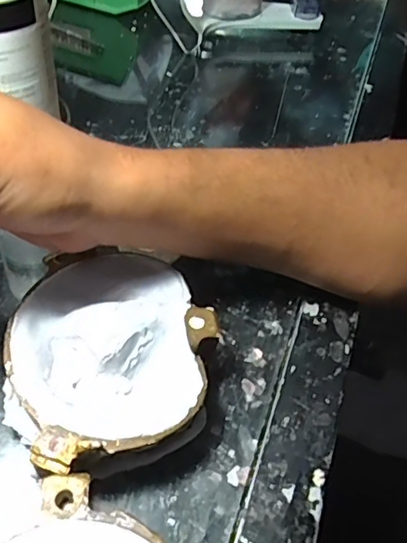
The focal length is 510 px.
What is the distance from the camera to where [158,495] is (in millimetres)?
234

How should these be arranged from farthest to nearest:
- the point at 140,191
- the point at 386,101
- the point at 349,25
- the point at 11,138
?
1. the point at 349,25
2. the point at 386,101
3. the point at 140,191
4. the point at 11,138

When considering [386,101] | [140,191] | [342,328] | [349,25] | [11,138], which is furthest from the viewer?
[349,25]

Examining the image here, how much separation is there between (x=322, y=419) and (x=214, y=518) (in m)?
0.073

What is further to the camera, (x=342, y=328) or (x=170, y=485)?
(x=342, y=328)

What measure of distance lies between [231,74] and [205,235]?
0.343 meters

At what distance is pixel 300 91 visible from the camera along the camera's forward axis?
0.466m

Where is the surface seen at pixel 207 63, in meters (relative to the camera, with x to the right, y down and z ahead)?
(0.004, -0.220, 0.529)

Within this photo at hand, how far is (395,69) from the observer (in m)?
0.518

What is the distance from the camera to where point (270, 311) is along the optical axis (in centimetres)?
30.2

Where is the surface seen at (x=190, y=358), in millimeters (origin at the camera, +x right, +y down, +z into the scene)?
(-7, 41, 245)

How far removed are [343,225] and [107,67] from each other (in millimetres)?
432

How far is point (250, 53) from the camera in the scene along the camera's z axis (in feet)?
1.741

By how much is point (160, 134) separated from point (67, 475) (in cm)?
27.7

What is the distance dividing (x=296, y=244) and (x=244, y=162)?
0.169 feet

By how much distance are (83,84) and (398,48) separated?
0.378m

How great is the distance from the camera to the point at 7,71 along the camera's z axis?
0.980 feet

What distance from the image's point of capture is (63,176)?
20.8 centimetres

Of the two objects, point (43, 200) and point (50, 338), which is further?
point (50, 338)

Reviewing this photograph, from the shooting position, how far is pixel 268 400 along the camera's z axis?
273 mm

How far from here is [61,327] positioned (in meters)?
0.248

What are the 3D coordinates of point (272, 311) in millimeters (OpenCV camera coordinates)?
(39, 22, 302)
